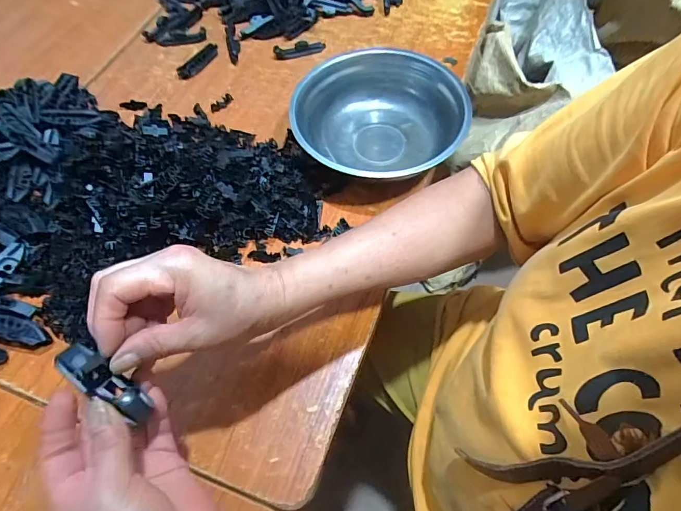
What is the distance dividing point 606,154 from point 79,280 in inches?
18.91

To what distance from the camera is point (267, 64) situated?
62.9cm

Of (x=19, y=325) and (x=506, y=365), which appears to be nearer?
(x=506, y=365)

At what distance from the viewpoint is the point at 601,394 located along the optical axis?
214 mm

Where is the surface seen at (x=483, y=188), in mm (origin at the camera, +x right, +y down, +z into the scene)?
(119, -54, 339)

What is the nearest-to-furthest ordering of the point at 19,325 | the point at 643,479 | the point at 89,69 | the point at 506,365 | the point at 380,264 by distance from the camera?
the point at 643,479 < the point at 506,365 < the point at 380,264 < the point at 19,325 < the point at 89,69

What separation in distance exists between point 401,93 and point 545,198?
0.998 ft

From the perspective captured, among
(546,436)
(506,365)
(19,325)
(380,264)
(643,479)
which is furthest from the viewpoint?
(19,325)

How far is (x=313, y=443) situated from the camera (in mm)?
360

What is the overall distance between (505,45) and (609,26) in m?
0.504

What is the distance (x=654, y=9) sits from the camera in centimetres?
91.0

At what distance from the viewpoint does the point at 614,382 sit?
0.686ft

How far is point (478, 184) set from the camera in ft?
1.120

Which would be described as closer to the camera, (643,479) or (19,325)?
(643,479)

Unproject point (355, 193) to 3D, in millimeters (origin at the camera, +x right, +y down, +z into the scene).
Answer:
(20, -73, 503)

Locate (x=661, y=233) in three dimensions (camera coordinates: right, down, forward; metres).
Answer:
(0.161, -0.011, 0.201)

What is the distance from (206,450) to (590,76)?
82.2cm

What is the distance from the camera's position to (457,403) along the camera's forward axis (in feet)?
1.111

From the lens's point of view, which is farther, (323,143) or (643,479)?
(323,143)

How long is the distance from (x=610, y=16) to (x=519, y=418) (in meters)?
1.159

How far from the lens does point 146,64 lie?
0.653 metres

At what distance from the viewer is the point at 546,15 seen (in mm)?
856

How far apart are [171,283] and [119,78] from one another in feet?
1.644
